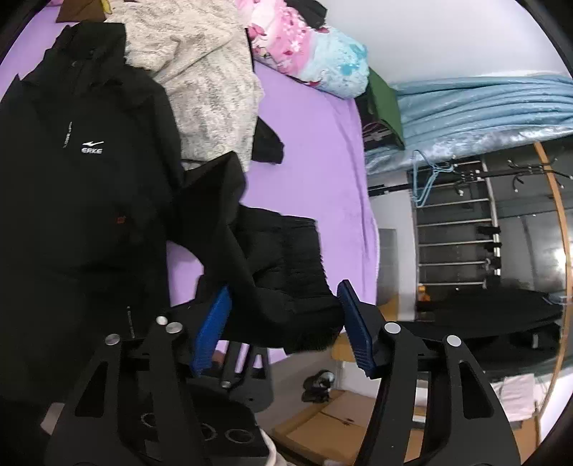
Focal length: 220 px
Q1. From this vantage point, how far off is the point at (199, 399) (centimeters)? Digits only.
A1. 12.8

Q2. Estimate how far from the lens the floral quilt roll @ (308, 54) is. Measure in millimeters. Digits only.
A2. 667

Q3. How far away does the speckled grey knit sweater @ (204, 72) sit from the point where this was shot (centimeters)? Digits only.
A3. 34.6

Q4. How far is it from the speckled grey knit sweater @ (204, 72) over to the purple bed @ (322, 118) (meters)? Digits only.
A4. 0.597

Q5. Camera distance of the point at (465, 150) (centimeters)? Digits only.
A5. 88.0

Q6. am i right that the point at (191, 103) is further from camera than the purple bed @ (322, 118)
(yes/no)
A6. No

